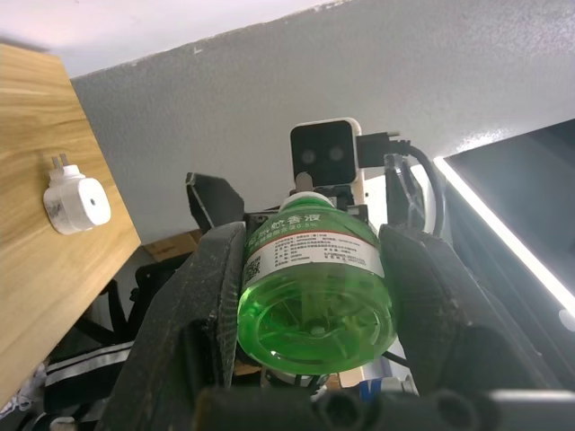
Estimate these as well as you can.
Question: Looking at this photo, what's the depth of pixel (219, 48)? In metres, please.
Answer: Its depth is about 0.65 m.

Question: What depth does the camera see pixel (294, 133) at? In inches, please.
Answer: It's about 9 in away.

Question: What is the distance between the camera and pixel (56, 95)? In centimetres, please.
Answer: Depth: 44 cm.

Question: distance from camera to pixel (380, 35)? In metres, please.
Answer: About 0.68 m from the camera.

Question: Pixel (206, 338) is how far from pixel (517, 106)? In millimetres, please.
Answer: I'd say 1012 mm.

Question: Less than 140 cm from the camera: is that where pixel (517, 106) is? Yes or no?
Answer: yes

